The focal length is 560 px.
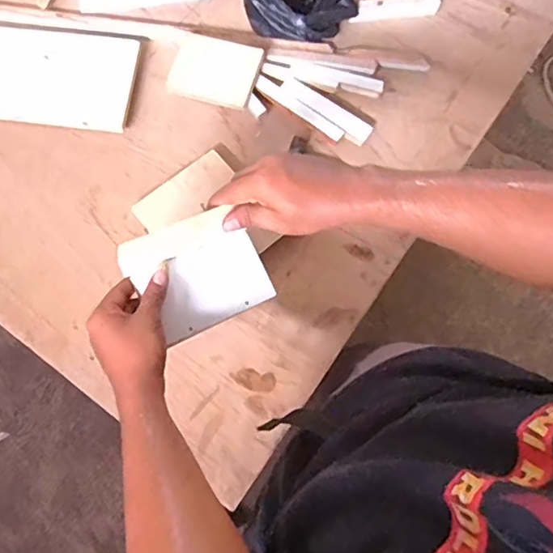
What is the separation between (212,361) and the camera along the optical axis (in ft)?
2.39

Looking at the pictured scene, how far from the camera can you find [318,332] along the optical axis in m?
0.76

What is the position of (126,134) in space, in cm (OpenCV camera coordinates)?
(-21.6, -20.4, 78.4)

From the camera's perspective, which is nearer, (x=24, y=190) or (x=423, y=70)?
(x=24, y=190)

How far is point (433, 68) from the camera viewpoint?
0.87 m

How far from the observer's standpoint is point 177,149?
0.80m

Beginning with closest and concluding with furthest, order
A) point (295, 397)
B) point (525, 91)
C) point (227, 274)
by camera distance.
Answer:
point (227, 274), point (295, 397), point (525, 91)

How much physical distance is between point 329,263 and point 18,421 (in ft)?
3.10

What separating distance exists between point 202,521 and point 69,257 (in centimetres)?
43.4

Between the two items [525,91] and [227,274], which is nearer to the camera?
[227,274]

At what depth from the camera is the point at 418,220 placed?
0.48m

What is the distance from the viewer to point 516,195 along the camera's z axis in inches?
17.39

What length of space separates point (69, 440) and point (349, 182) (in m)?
1.09

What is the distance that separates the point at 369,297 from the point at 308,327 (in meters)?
0.09

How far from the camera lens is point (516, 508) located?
0.995 ft

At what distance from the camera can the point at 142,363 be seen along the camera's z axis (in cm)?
51.7

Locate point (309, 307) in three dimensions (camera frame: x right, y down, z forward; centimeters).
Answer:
(4.2, 4.0, 76.3)

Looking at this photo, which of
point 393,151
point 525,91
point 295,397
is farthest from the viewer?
point 525,91

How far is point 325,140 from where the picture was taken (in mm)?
819

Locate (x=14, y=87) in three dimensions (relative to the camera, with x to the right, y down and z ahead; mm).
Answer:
(-384, -278, 778)

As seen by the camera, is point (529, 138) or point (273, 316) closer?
point (273, 316)

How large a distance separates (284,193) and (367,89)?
16.03 inches

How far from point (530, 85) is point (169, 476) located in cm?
163.2
